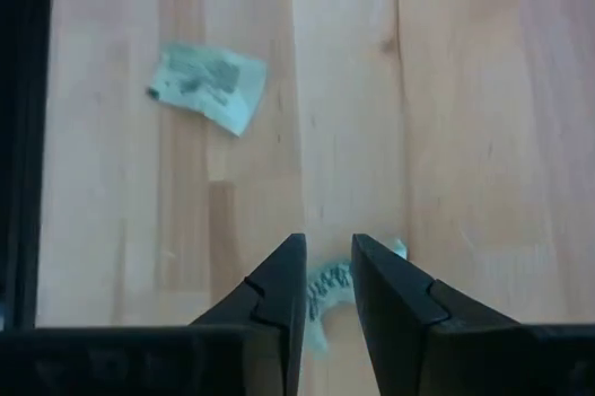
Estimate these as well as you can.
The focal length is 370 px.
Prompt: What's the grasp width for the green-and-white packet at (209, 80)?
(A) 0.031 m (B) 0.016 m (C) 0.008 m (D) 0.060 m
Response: (A) 0.031 m

